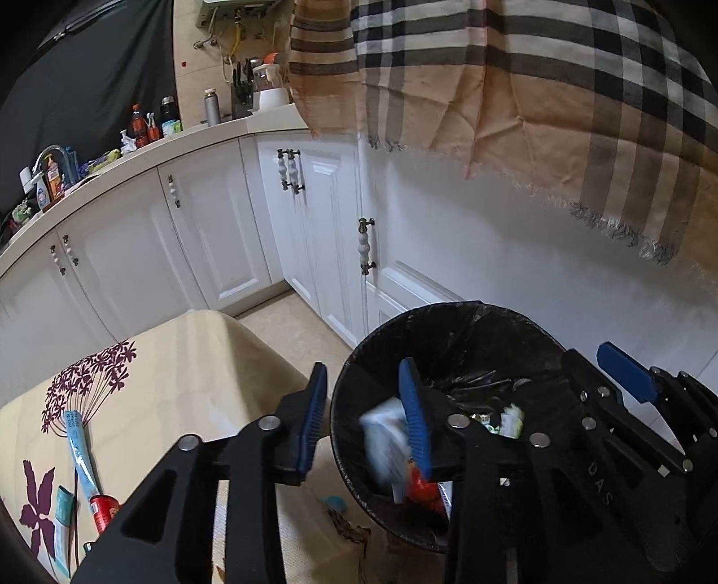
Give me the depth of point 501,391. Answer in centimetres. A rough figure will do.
31
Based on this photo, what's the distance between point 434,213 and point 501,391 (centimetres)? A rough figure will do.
26
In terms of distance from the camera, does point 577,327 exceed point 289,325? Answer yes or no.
No
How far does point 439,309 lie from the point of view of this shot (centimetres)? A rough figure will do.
32
